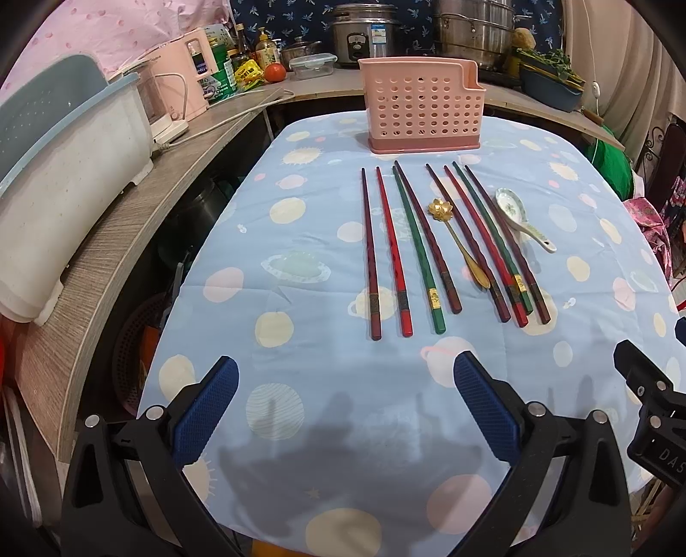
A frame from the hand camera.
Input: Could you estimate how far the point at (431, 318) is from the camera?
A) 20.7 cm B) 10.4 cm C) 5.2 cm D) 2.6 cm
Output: A
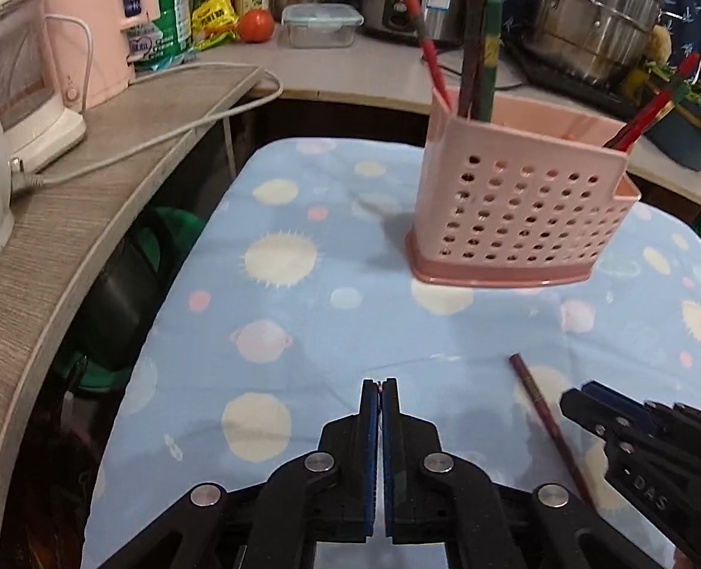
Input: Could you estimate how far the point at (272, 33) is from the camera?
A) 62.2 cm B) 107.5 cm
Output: A
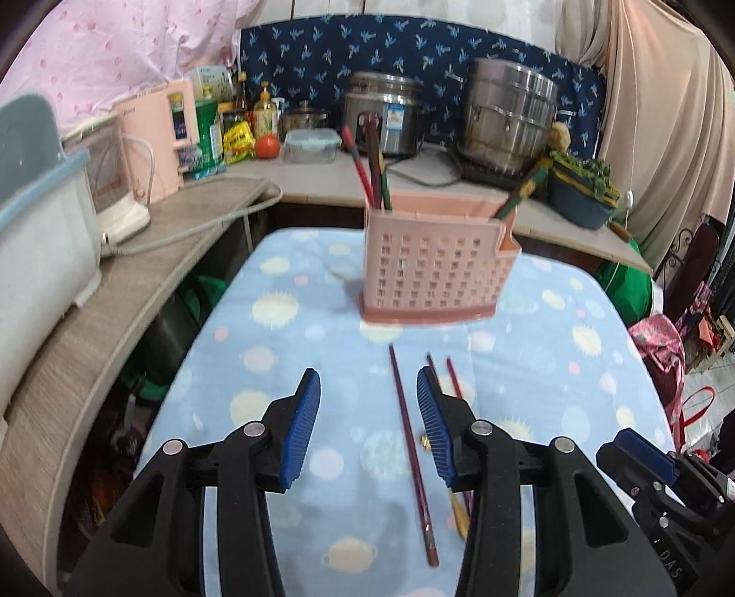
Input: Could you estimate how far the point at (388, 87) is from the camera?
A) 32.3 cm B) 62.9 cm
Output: B
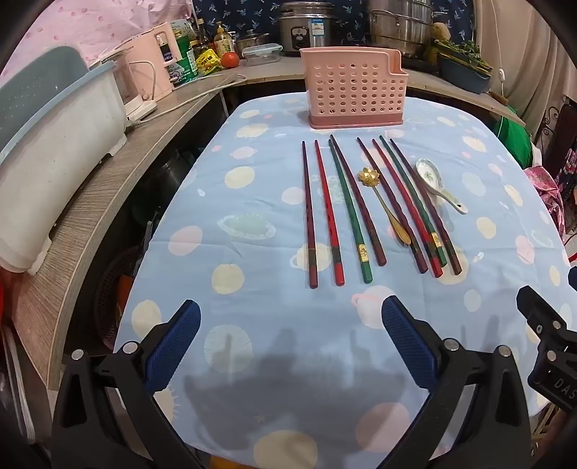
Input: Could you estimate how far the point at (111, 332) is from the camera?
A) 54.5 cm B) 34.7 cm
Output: B
